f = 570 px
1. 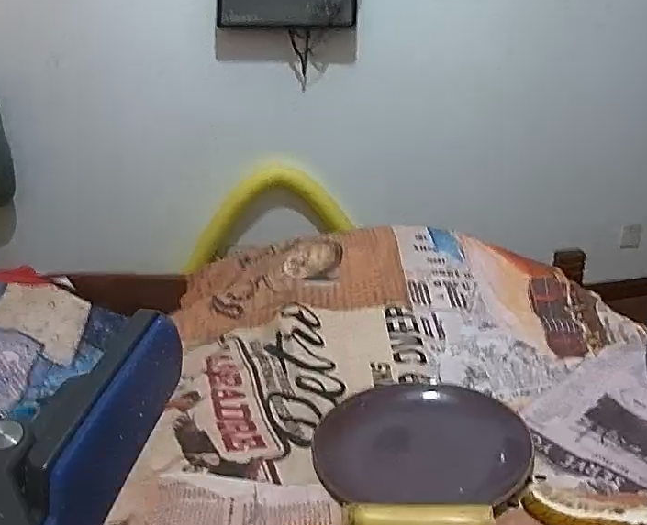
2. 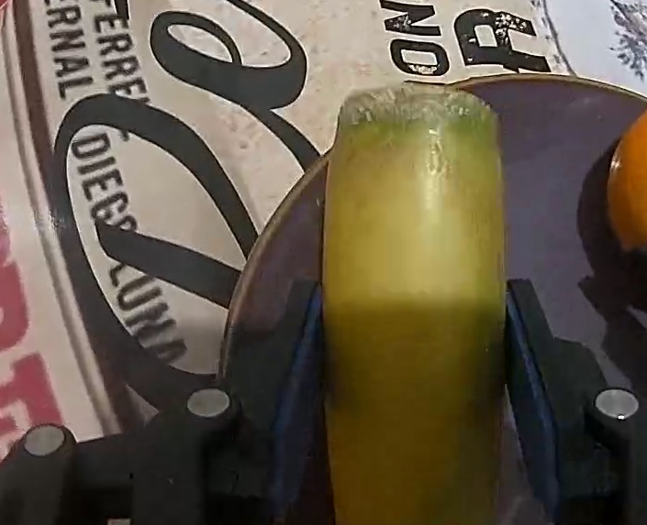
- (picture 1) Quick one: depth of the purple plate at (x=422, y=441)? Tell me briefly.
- Around 0.51 meters.
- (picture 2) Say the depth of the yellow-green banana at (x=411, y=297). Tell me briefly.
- Looks like 0.10 meters.
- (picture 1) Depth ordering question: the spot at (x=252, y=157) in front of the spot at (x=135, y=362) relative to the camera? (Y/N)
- N.
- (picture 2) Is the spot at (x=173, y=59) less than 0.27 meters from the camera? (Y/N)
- Y.
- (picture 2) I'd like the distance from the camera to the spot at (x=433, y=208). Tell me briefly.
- Roughly 0.10 meters from the viewpoint.
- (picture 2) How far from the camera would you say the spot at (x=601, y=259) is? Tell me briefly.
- 0.15 meters.
